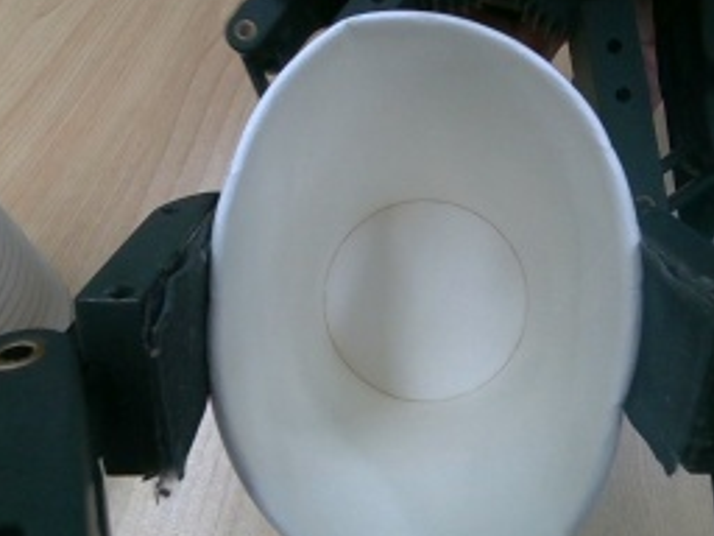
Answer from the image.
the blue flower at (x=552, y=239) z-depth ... Not in the image.
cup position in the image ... (x=425, y=288)
